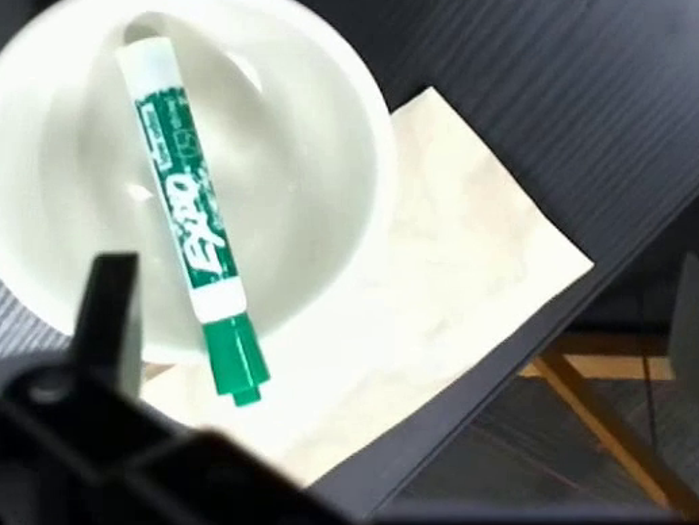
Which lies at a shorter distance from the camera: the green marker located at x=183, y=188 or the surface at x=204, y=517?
The surface at x=204, y=517, it seems.
